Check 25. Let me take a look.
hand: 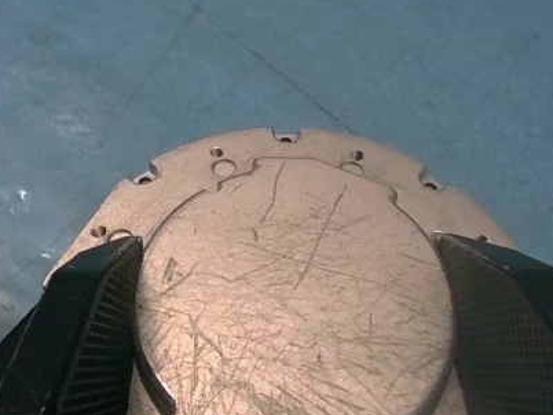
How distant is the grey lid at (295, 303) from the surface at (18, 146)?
0.118 metres

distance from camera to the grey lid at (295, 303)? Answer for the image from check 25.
0.095 metres

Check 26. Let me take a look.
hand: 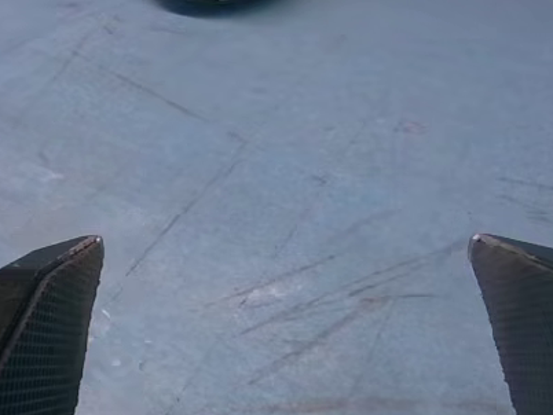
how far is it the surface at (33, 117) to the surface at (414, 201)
0.161 metres

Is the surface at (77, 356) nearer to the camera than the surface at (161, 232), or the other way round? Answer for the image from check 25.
The surface at (77, 356)

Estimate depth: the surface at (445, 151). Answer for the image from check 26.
0.208 metres

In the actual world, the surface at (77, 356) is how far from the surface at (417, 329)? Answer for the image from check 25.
0.056 metres

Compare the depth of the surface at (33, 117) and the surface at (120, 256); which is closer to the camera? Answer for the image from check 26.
The surface at (120, 256)

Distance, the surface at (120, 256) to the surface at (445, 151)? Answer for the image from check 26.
0.124 metres

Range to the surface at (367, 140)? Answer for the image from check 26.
0.213 metres

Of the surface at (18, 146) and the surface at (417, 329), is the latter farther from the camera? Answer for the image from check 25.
No

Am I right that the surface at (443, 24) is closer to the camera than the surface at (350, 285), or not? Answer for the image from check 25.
No

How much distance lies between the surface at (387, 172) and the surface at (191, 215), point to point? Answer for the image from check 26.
0.072 metres

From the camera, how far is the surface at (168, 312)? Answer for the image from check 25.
0.093 metres

